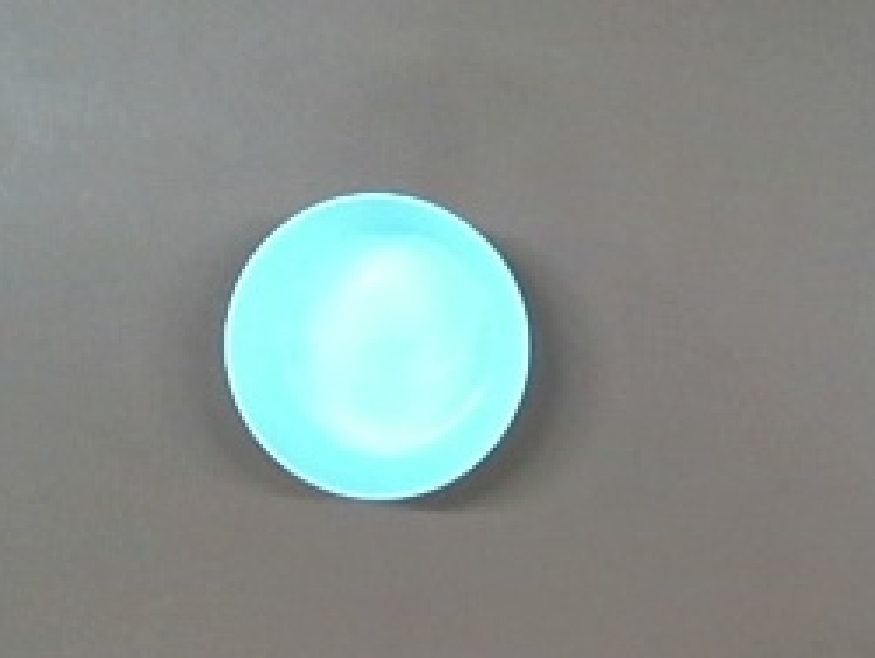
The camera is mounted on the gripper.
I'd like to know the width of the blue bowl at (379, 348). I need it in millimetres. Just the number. 124
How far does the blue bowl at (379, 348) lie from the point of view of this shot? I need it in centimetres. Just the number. 56.7
